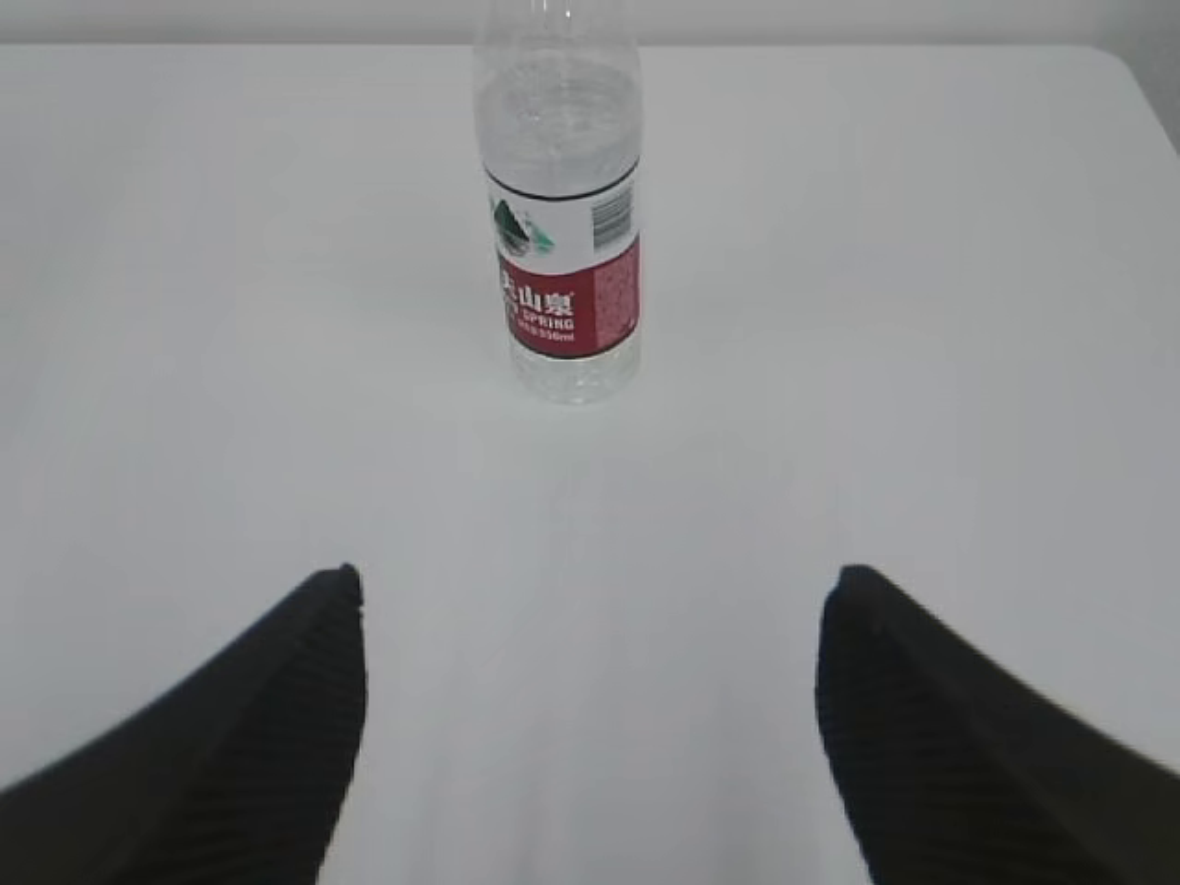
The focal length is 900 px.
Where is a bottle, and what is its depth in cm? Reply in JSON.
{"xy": [561, 203], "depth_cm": 33.8}
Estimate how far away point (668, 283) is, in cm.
47.6
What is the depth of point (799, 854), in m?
0.302
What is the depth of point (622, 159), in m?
0.334
